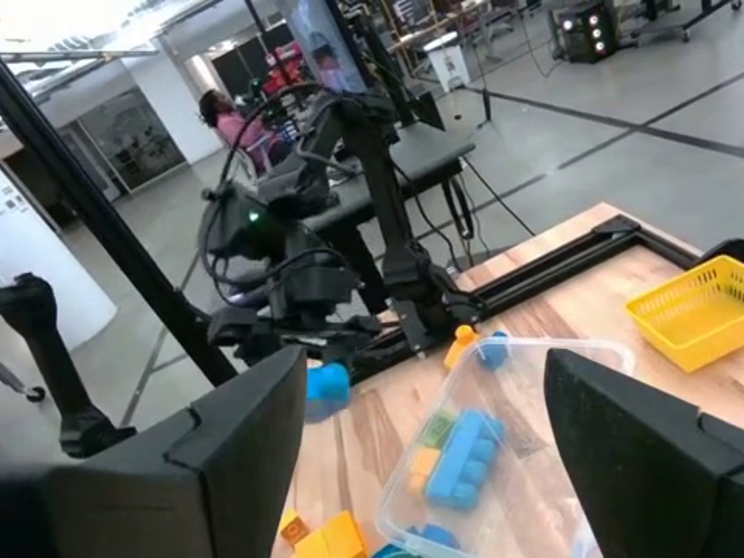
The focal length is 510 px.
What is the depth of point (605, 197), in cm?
274.2
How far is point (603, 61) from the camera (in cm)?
464.7
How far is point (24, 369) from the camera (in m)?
4.016
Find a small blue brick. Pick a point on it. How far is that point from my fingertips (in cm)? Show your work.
Where the fingertips would meet: at (429, 366), depth ≈ 10.9 cm
Small blue brick: at (461, 473), depth ≈ 59.9 cm
Ahead = object depth − fingertip depth = 59.9 − 10.9 = 49.0 cm
Right of the fingertips ≈ 8.6 cm
Down from the fingertips ≈ 21.2 cm
Total distance = √(ahead² + right² + down²) = √(49.0² + 8.6² + 21.2²) = 54.1 cm
